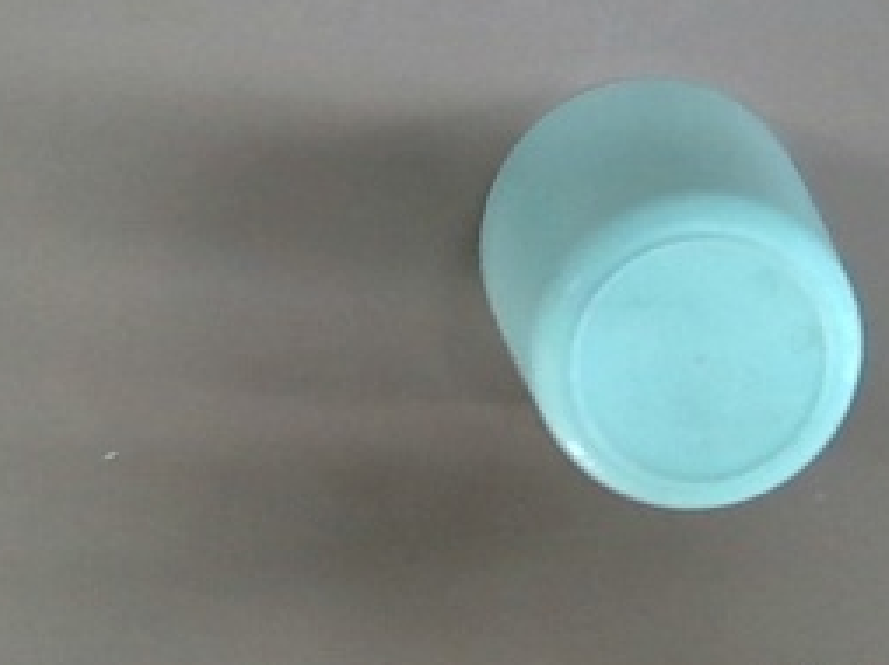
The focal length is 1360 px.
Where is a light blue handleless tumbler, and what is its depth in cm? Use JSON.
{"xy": [670, 292], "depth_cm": 22.5}
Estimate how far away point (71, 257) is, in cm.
30.6
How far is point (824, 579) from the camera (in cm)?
32.4
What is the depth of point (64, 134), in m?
0.300
